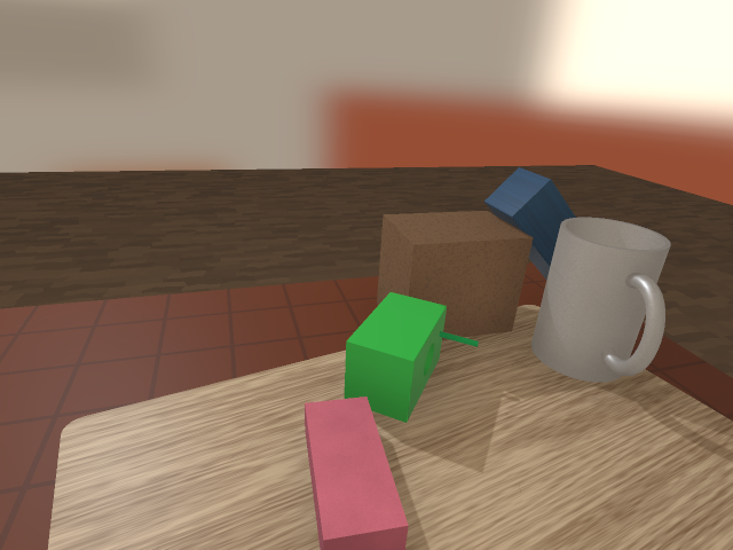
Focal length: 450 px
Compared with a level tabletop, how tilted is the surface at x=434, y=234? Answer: 0 deg
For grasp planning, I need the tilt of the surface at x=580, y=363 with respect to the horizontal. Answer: 90 deg
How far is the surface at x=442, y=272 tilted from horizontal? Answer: 90 deg
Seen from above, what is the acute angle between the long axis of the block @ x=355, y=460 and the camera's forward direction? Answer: 14 deg
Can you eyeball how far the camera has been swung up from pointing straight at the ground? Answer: 65 deg
